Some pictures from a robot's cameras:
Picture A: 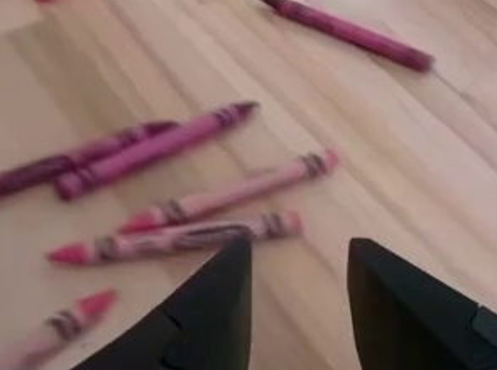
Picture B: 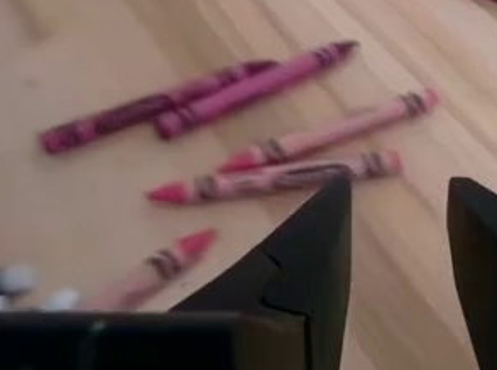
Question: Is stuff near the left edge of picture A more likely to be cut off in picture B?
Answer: No.

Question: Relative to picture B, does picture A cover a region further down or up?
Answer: Up.

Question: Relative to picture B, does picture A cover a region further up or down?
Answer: Up.

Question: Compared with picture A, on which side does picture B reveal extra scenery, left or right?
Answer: Left.

